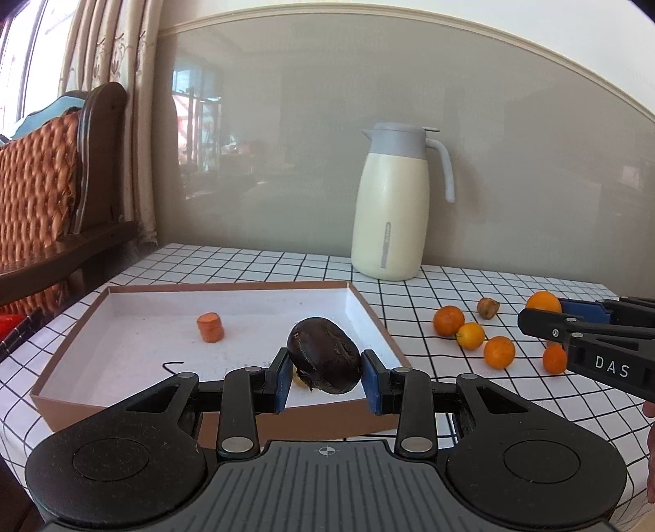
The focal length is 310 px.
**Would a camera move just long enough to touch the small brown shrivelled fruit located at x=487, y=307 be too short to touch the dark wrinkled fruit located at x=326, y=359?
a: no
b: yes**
a: no

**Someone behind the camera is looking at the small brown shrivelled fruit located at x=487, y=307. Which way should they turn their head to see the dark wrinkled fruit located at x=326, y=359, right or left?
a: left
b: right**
a: left

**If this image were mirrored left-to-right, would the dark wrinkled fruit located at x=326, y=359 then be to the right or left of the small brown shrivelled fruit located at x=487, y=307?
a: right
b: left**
a: right

